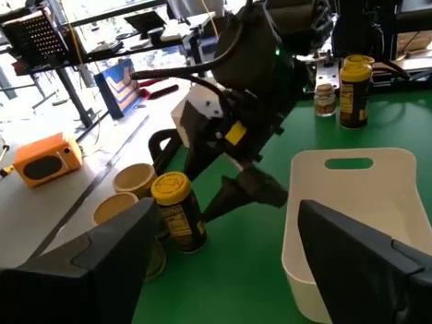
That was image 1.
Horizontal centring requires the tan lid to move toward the right.
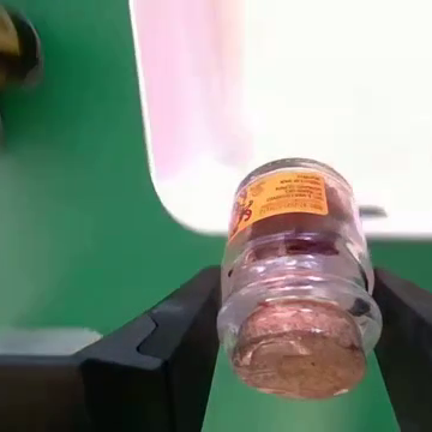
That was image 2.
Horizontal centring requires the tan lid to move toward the left.
